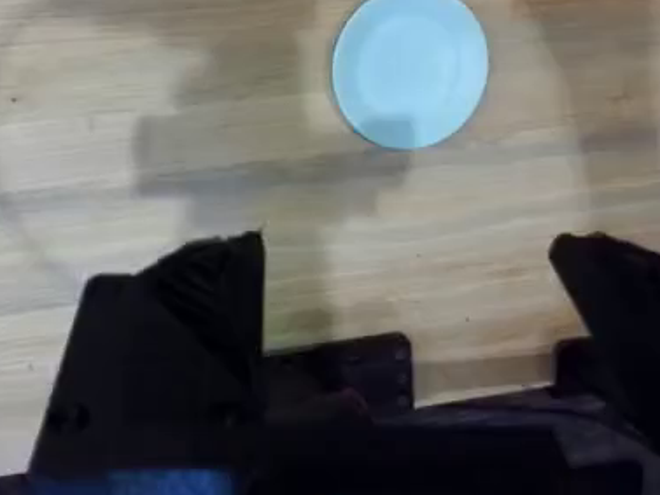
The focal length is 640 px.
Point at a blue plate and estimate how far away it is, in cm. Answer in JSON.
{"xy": [412, 44], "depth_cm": 45.4}
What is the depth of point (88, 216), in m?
0.458
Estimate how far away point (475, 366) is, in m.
0.530
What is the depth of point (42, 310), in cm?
47.1
